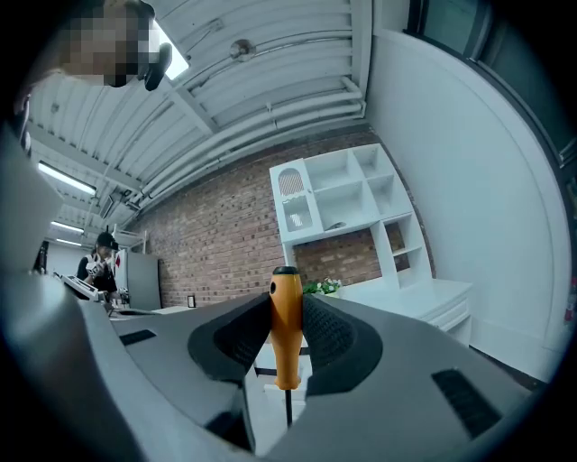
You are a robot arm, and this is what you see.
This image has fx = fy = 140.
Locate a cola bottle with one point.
I don't see any cola bottle in this image.
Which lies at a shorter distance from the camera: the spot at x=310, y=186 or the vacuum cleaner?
I can't see the vacuum cleaner here.
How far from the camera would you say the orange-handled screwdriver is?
9.8 centimetres
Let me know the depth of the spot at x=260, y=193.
146.3 centimetres
